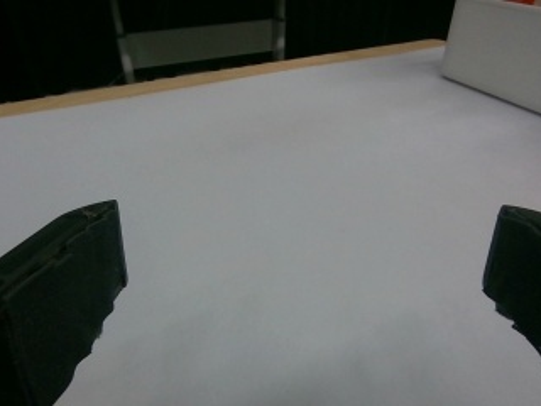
real distance point x=43, y=126 to point x=288, y=110 (centimetres): 23.6
point x=168, y=178 / point x=191, y=369 distance (centimetres): 15.5
lens-to-point x=168, y=178 distance (centimetres): 27.7
point x=156, y=264 z distance from camera (centimetres): 20.9
depth at point x=288, y=110 (centimetres): 38.1
depth reading for point x=43, y=126 (centimetres): 34.2
point x=396, y=68 depth from viewpoint (centimetres): 49.6
point x=396, y=68 distance from point x=467, y=224 (centimetres): 32.3
